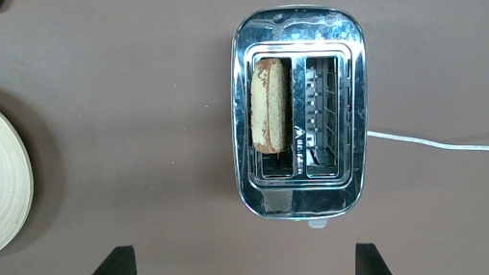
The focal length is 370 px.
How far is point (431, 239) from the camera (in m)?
0.633
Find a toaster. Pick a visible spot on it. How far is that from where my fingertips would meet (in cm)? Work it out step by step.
Where the fingertips would meet: pixel (246, 251), depth ≈ 16.4 cm
Toaster: pixel (296, 41), depth ≈ 41.2 cm
Forward = object depth − fingertip depth = 41.2 − 16.4 = 24.8 cm
Right of the fingertips ≈ 3.9 cm
Down from the fingertips ≈ -14.2 cm
Distance = √(forward² + right² + down²) = √(24.8² + 3.9² + (-14.2)²) = 28.8 cm
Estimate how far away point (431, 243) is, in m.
0.634
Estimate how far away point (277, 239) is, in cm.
63.8
